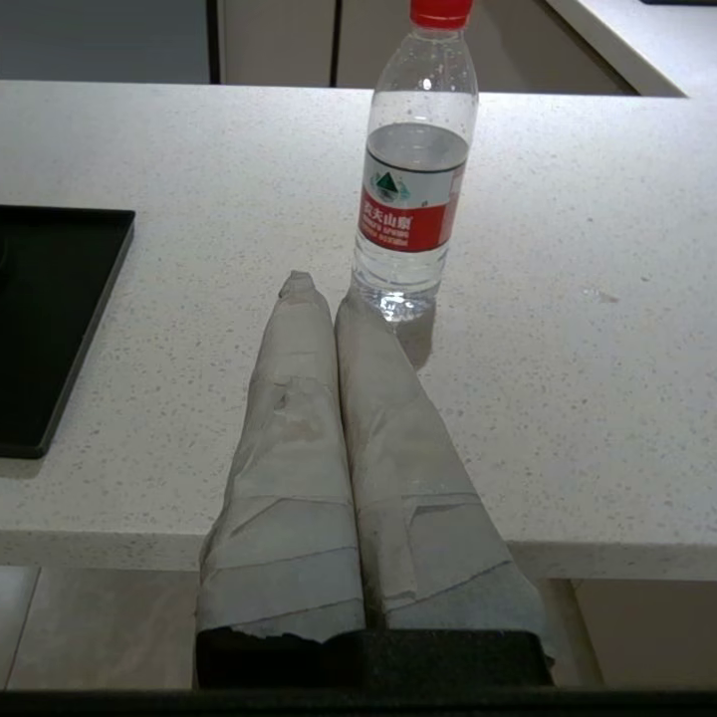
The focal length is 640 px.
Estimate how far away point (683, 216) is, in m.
0.559
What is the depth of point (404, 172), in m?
0.376
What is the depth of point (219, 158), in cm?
61.7
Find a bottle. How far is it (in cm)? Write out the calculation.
Position in the image: (421, 120)
Edges: (367, 151), (463, 165)
Span in the image = √((463 − 367)² + (165 − 151)²) = 97 px
True span ≈ 5.8 cm
Depth = focal length × true span / span in the image = 640 × 5.8 / 97 = 38.3 cm
